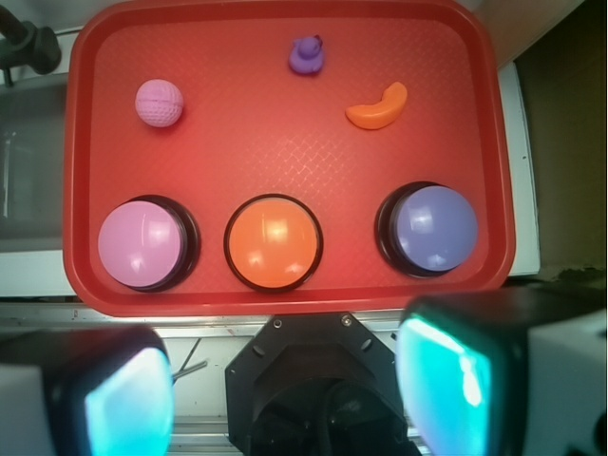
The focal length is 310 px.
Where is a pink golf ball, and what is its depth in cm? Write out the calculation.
Pixel: (160, 104)
Edges: (135, 103), (183, 103)
Apparent size = 183 - 135 = 48 px
Physical size ≈ 4.2 cm
Distance = focal length · physical size / apparent size = 310 · 4.2 / 48 = 27.1 cm
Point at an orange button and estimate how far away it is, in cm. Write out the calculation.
Pixel: (274, 242)
Edges: (224, 243), (321, 243)
Apparent size = 321 - 224 = 97 px
Physical size ≈ 8.2 cm
Distance = focal length · physical size / apparent size = 310 · 8.2 / 97 = 26.2 cm
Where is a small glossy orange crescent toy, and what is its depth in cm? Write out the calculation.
Pixel: (377, 107)
Edges: (354, 124), (406, 95)
Apparent size = √((406 - 354)² + (124 - 95)²) = 60 px
Physical size ≈ 5.8 cm
Distance = focal length · physical size / apparent size = 310 · 5.8 / 60 = 30.0 cm
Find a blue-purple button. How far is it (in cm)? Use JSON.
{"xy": [433, 227], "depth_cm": 26.3}
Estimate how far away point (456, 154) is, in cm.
30.4
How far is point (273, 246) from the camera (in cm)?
25.6
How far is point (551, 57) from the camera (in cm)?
27.8
